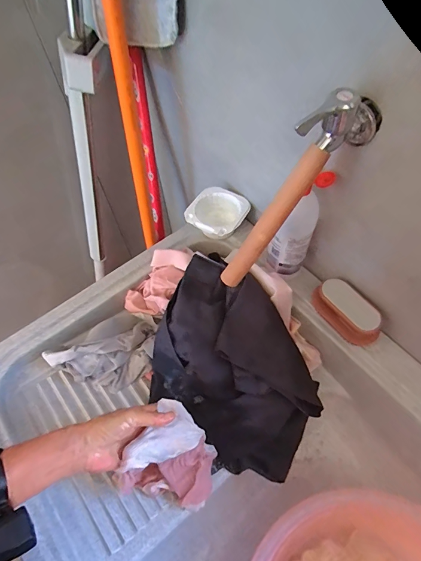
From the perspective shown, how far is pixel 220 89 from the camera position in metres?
0.598

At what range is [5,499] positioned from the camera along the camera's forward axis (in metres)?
0.330

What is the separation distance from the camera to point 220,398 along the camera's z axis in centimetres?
48.7

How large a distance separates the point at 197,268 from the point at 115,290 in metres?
0.162

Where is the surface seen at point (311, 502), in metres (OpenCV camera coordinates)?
(0.146, 0.321, 0.495)

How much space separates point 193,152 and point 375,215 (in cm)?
42.1

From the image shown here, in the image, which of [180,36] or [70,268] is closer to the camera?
[180,36]

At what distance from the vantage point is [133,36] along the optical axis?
49.5cm

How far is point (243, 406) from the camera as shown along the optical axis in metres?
0.486

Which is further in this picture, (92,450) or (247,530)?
(247,530)

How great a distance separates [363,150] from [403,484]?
571 millimetres

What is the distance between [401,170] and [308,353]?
32.1 centimetres

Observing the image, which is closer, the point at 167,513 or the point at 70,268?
the point at 167,513

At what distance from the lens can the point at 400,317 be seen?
46.5 cm

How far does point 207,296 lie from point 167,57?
410 mm

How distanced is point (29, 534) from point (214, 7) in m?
0.664

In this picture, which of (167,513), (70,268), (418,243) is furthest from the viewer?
(70,268)

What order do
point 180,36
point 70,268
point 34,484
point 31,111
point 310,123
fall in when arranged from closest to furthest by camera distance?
point 310,123, point 34,484, point 180,36, point 31,111, point 70,268

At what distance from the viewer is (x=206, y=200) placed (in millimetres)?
644

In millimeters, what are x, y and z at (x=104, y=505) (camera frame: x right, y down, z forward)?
(-145, 306, 466)

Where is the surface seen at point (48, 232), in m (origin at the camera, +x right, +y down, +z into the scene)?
(-0.453, -0.134, 0.955)

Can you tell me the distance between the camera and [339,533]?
528mm

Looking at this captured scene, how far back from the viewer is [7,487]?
331mm
